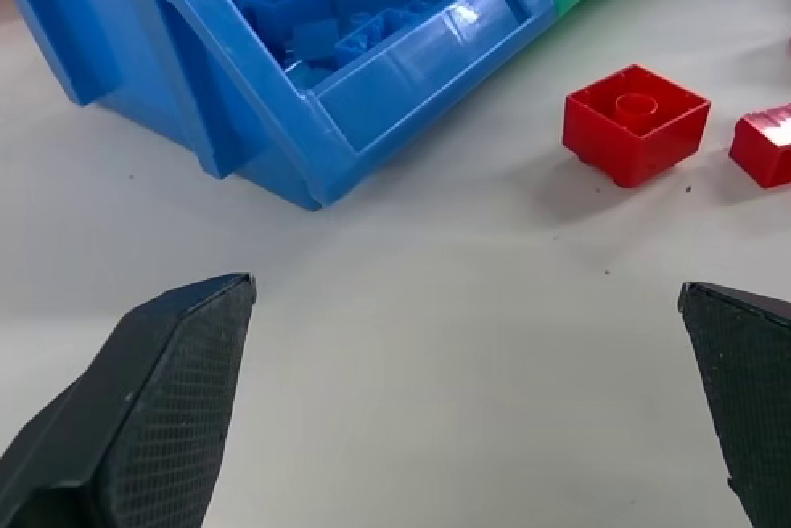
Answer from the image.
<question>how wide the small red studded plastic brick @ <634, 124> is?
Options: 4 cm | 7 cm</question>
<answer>4 cm</answer>
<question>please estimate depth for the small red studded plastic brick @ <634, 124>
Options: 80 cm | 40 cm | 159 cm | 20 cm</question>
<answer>20 cm</answer>
